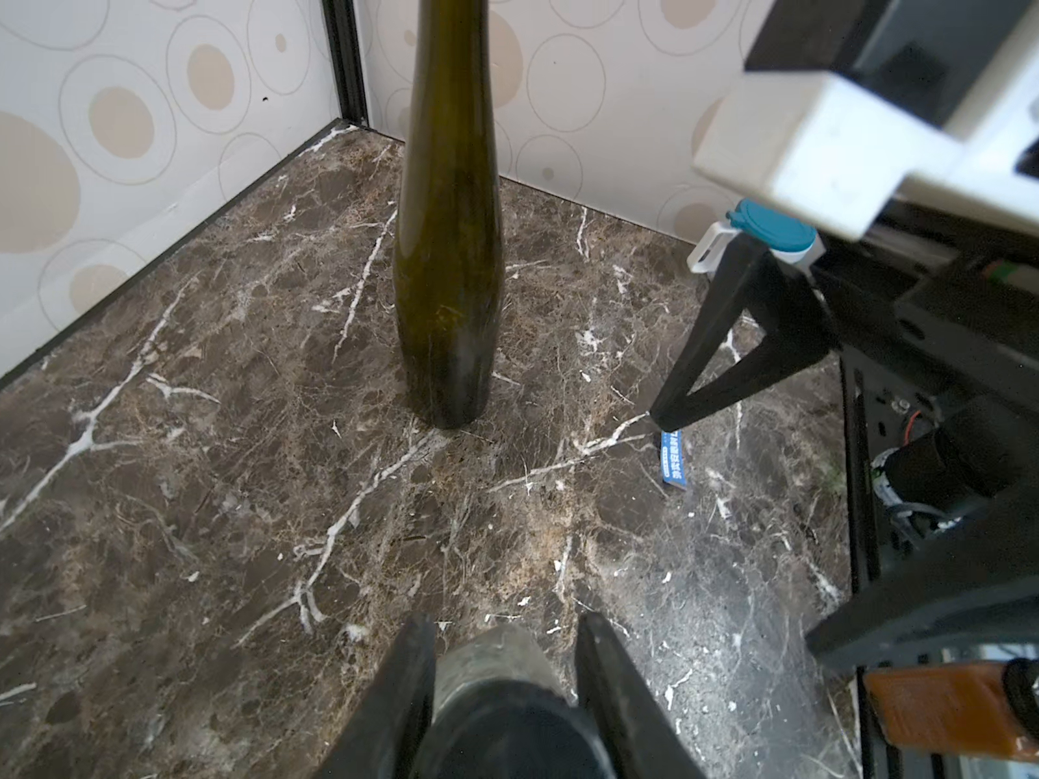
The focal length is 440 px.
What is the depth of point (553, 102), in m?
0.58
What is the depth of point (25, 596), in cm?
28.9
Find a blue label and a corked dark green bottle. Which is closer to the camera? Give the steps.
Blue label: at (667, 474), depth ≈ 38.2 cm
Corked dark green bottle: at (450, 263), depth ≈ 25.1 cm
Comparison: 25.1 < 38.2
Answer: corked dark green bottle
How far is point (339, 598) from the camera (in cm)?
30.8
